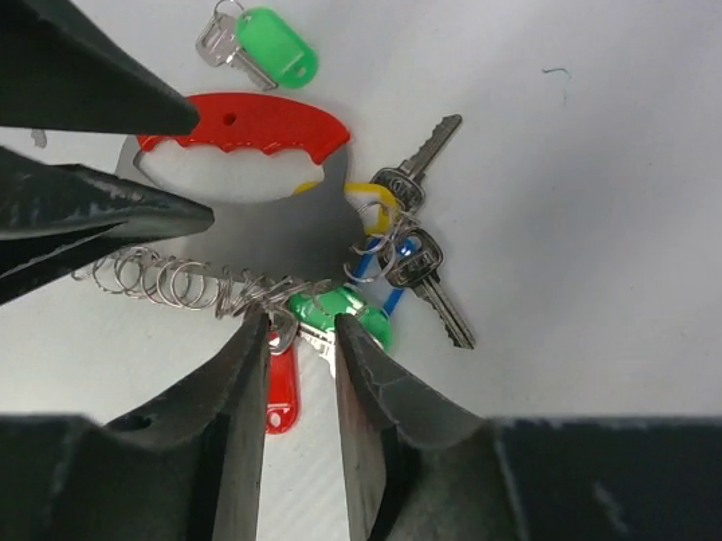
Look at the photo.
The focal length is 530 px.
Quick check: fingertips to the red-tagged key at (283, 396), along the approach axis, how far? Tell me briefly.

Approx. 1.3 centimetres.

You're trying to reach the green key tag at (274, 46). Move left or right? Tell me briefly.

Left for the green key tag at (274, 46).

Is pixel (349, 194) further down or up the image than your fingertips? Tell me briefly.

Pixel (349, 194) is further up in the image.

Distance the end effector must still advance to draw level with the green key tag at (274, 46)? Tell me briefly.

Something like 14.8 centimetres.

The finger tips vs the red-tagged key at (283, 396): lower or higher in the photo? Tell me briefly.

In the photo, the finger tips appear higher than the red-tagged key at (283, 396).

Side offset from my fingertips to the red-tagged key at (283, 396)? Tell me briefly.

Something like 0.8 centimetres left.

